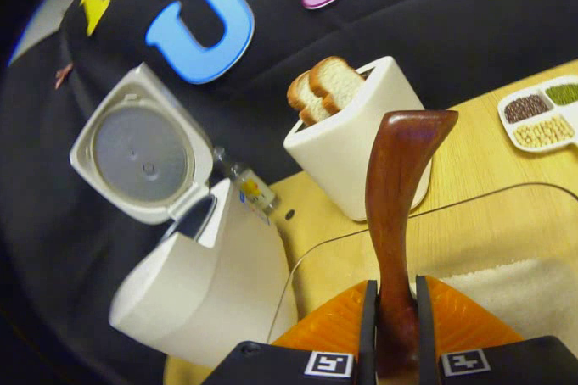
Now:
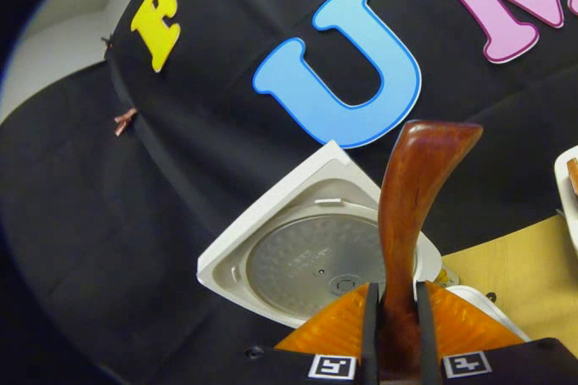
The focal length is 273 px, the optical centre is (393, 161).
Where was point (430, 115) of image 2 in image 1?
[260, 52]
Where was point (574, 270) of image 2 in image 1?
hidden
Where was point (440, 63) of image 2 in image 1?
[270, 12]
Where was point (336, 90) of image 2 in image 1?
[197, 38]
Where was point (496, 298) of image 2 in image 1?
[294, 214]
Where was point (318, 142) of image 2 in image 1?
[182, 78]
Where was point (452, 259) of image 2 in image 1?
[279, 186]
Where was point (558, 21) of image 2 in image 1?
out of view
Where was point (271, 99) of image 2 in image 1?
[156, 49]
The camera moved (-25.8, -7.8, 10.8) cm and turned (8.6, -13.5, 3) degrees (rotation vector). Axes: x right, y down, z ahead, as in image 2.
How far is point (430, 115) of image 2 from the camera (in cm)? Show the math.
Match in image 1: (260, 52)
Lens distortion: too large to triangulate
Depth ≈ 50.1 cm
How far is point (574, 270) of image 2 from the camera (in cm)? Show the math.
Match in image 1: hidden, so can't triangulate
Depth ≈ 34.1 cm
